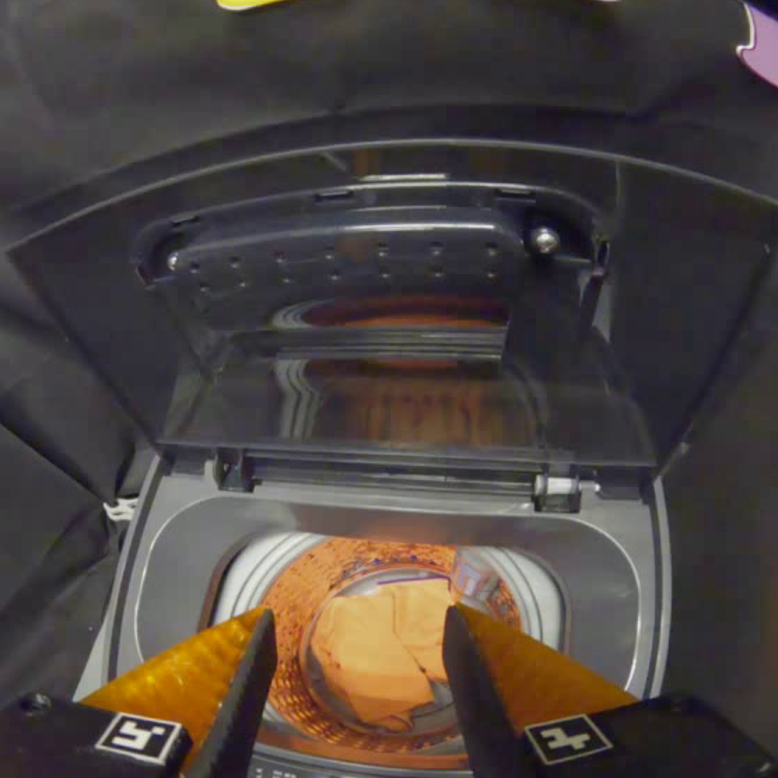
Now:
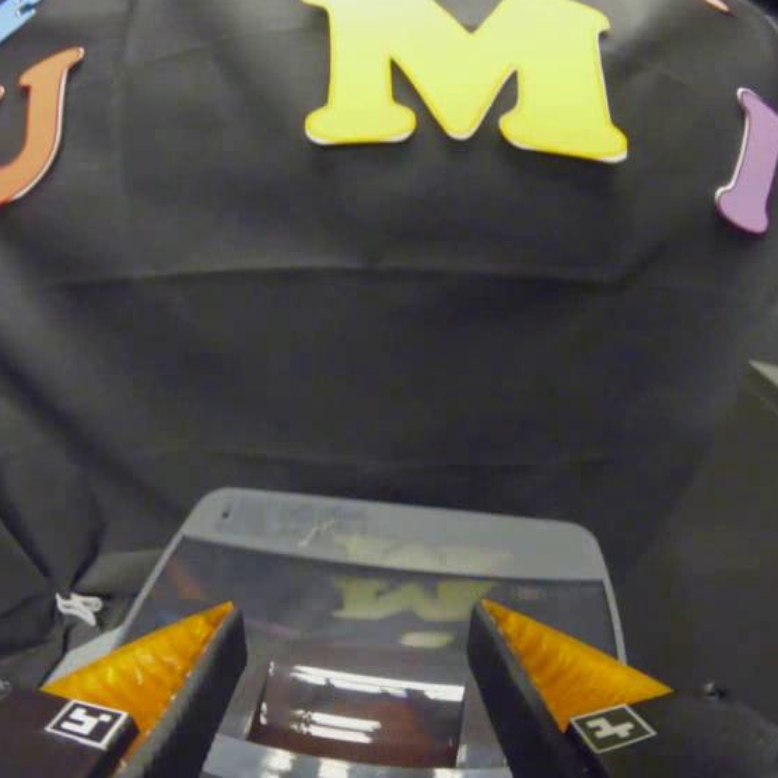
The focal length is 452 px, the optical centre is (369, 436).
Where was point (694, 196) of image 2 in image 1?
[713, 43]
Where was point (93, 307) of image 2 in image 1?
[53, 222]
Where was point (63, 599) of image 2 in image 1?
[111, 507]
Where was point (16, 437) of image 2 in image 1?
[23, 365]
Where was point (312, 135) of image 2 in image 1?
[228, 5]
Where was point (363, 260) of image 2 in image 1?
[327, 108]
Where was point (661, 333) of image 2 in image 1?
[696, 174]
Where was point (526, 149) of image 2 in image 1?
out of view
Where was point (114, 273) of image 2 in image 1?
[63, 185]
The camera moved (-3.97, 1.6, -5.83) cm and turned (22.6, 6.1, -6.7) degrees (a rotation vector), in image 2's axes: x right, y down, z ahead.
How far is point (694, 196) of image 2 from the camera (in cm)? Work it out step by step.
Match in image 1: (713, 43)
Lens distortion: too large to triangulate
Estimated depth ~ 38.4 cm
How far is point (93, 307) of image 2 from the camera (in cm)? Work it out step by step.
Match in image 1: (53, 222)
Lens distortion: too large to triangulate
Estimated depth ~ 53.7 cm
